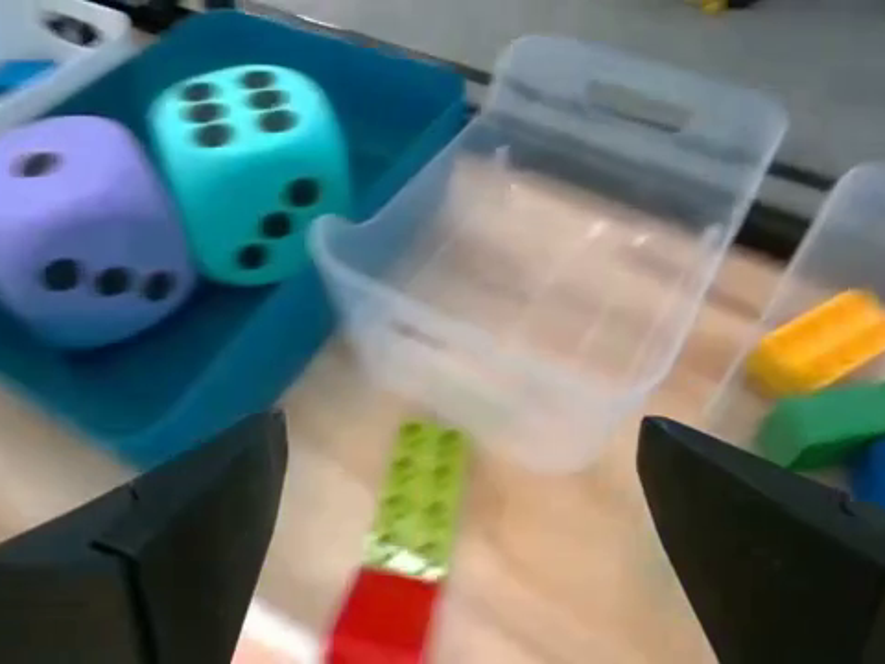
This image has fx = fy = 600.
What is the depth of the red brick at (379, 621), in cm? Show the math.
Physical size ≈ 3.3 cm
Edges: (340, 612), (427, 633)
Size in the image = √((427 - 340)² + (633 - 612)²) = 89 px
Distance = focal length × physical size / size in the image = 600 × 3.3 / 89 = 22.2 cm
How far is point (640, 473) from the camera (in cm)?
10.7
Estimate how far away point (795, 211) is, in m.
0.310
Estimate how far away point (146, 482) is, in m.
0.075
